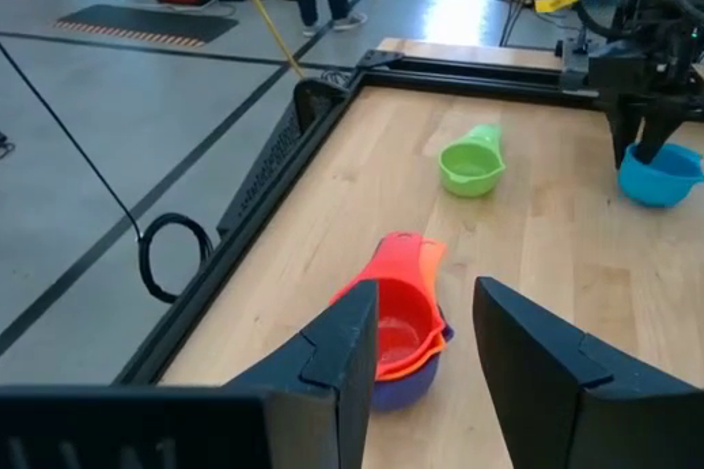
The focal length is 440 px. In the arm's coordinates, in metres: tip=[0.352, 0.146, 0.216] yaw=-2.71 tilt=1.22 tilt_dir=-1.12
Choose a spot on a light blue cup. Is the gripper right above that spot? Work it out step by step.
Light blue cup: pixel (655, 184)
Where the gripper would land: below the image
Offset right in the image ~ 0.242 m
Offset up in the image ~ 0.282 m
Image right, in the arm's axes = (cos(yaw), sin(yaw)) = (cos(-2.71), sin(-2.71)) = (-0.908, -0.418)
Image up, in the arm's axes = (-sin(yaw), cos(yaw)) = (0.418, -0.908)
Move = offset right * image right + offset up * image up = 0.242 * (-0.908, -0.418) + 0.282 * (0.418, -0.908) = (-0.102, -0.357) m
Goal = tip + move = (0.352, 0.146) + (-0.102, -0.357) = (0.250, -0.211) m
Length of the move = sqrt((-0.102)**2 + (-0.357)**2) = 0.371 m
Lined up (within 0.02 m)? 0.371 >= 0.02, so no
